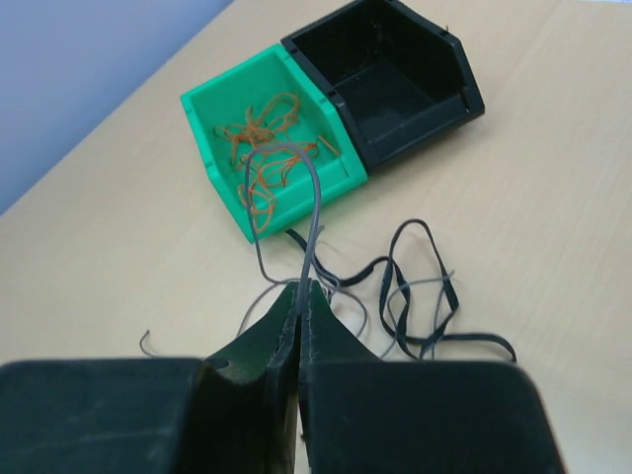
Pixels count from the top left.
- Estimate the depth separation of pixel (147,306) relative to pixel (555,223). I need it in millimeters.
- By about 76 millimeters.
- State how much farther from the camera pixel (450,253) is than pixel (254,400). I need it in millimeters.
- Just about 266 millimeters.
- Say whether pixel (331,247) is located less than 200 millimeters from the camera that shot this.
- no
- What depth does the camera see pixel (118,120) at? I need it in millimeters.
- Its depth is about 575 millimeters.
- How far away from the viewer does pixel (137,148) sit? I need it in millimeters.
- I'd estimate 522 millimeters.
